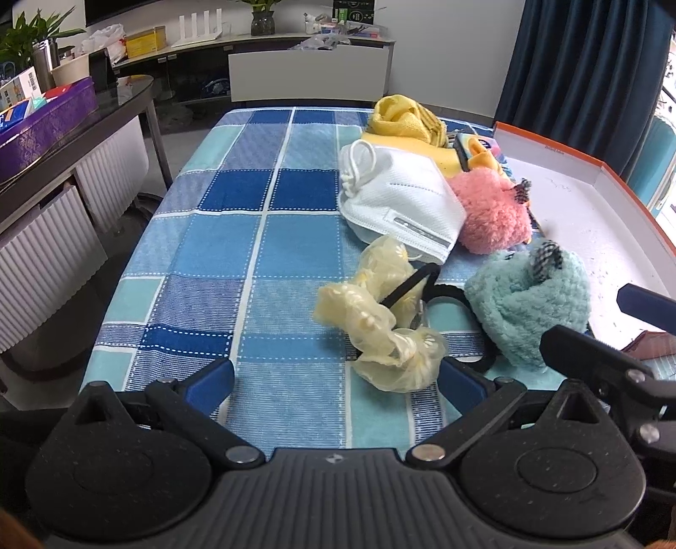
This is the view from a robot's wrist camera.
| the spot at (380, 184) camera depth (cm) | 20 |
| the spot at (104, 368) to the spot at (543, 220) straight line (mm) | 393 |
